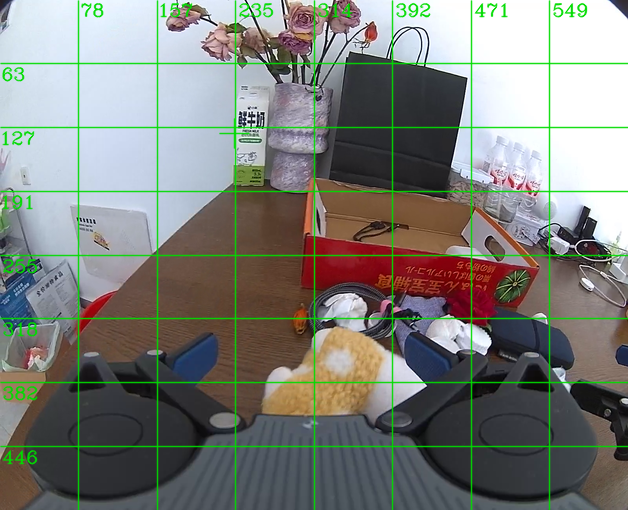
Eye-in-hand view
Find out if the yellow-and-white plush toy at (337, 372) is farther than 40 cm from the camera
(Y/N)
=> N
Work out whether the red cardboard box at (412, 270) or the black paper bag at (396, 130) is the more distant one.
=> The more distant is the black paper bag.
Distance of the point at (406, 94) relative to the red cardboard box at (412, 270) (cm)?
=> Around 40.3 cm.
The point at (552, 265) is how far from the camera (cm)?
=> That's 50.2 cm.
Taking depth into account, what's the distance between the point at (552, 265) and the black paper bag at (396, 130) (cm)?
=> Close to 47.2 cm.
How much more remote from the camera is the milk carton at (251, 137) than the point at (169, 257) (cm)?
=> Something like 22.3 cm.
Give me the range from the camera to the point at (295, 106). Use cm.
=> Roughly 52.8 cm from the viewpoint.
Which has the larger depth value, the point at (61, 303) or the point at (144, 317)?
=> The farther one is the point at (61, 303).
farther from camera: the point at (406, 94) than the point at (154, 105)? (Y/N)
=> N
